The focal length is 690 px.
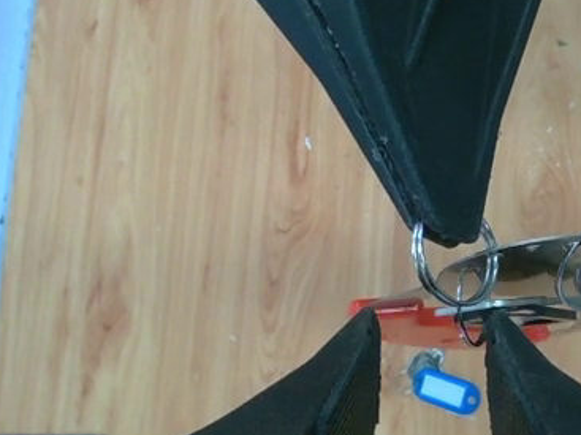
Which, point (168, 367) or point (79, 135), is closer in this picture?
point (168, 367)

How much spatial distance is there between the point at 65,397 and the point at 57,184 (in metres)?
0.201

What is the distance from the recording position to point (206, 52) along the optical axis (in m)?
0.623

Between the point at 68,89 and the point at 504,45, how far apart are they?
63.5cm

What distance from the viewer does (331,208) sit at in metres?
0.524

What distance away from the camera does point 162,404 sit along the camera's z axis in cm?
59.4

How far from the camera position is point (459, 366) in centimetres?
44.6

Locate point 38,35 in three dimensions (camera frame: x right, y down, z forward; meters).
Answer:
(-0.248, -0.184, 0.761)

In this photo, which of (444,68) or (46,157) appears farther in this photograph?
(46,157)

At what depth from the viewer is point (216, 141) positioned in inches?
23.68

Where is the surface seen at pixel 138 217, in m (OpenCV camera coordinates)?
(-0.129, 0.001, 0.641)

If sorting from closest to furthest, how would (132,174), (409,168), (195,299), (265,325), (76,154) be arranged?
(409,168) → (265,325) → (195,299) → (132,174) → (76,154)

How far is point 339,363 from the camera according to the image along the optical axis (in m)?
0.109

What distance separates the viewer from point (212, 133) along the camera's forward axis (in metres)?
0.604

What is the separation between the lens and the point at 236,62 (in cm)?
60.1

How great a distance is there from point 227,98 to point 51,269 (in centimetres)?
24.5

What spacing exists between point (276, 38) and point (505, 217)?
0.831 ft

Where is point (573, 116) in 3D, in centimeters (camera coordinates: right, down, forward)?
(18.5, -6.7, 42.4)

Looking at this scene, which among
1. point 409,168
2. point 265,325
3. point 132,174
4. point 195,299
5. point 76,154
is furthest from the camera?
point 76,154

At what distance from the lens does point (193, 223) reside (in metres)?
0.602

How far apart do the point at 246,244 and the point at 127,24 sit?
0.262 metres

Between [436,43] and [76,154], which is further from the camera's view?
[76,154]

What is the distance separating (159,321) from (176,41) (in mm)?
248
